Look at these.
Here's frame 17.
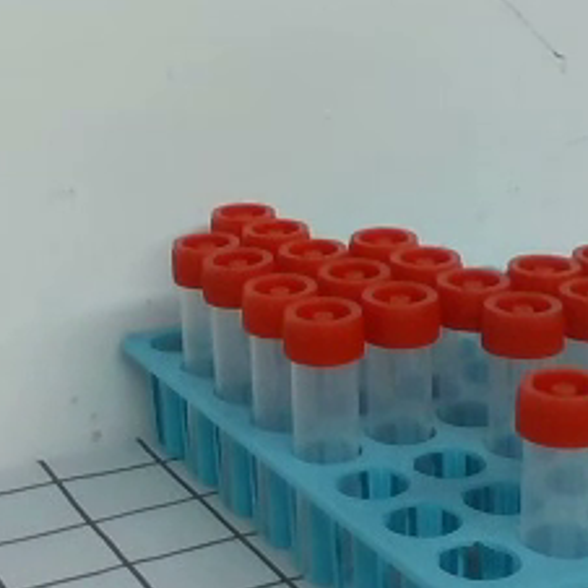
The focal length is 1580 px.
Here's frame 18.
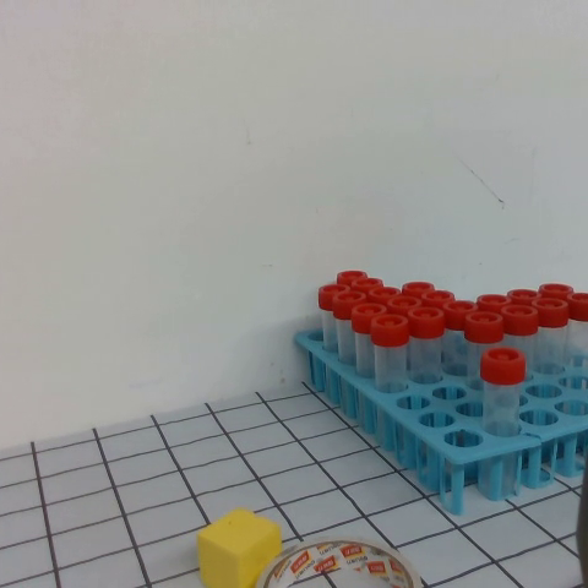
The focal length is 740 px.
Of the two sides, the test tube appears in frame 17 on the right.
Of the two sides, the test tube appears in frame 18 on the right.
